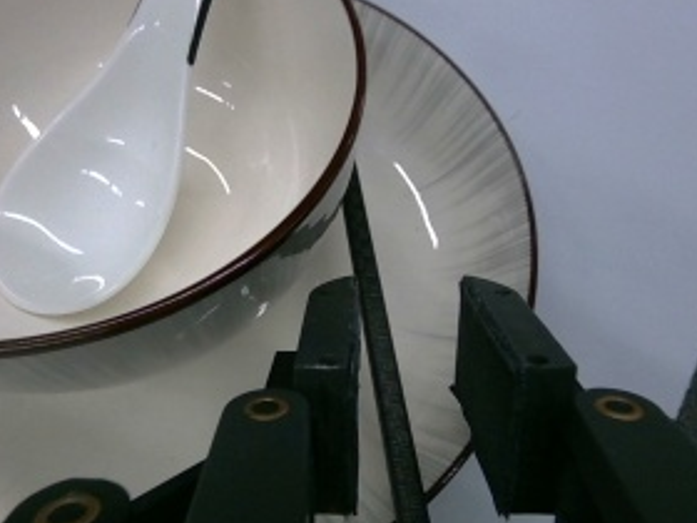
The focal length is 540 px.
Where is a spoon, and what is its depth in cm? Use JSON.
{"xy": [85, 195], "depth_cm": 12.1}
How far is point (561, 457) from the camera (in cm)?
7.3
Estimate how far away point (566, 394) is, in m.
0.072
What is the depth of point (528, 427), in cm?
7.3
